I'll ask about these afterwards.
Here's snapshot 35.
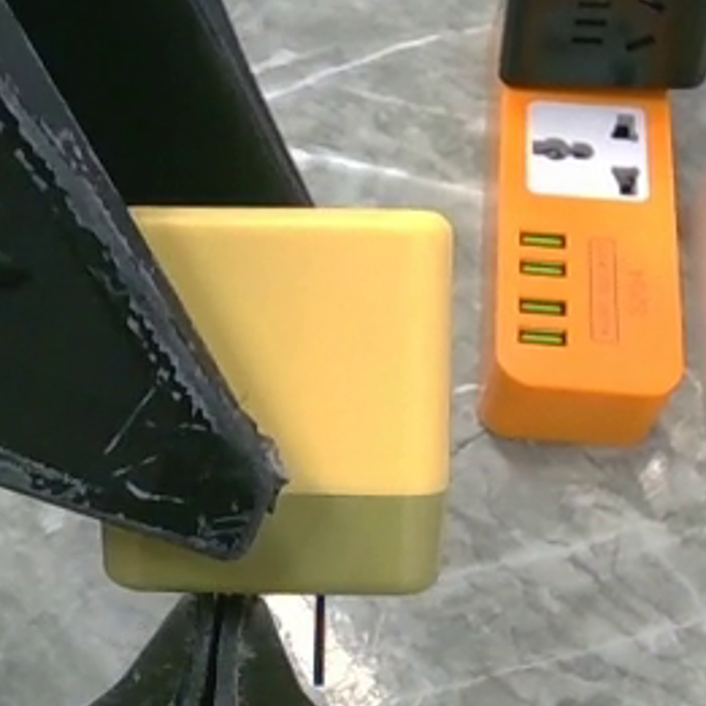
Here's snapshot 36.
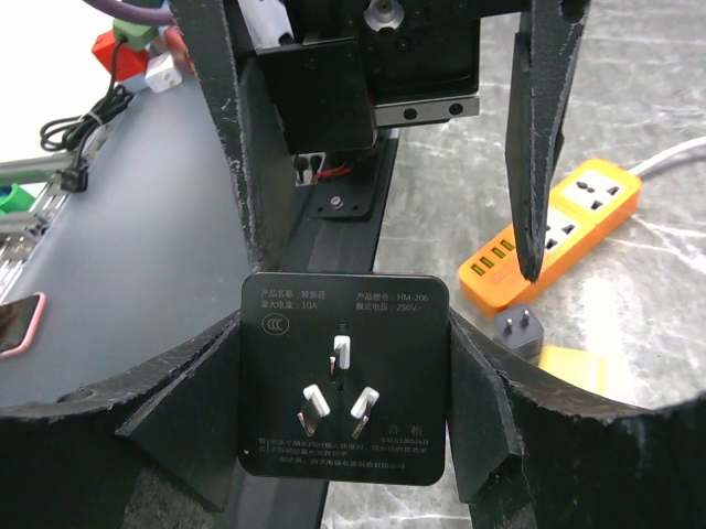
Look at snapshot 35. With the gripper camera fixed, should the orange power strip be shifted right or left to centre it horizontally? left
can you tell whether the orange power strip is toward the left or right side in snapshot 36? right
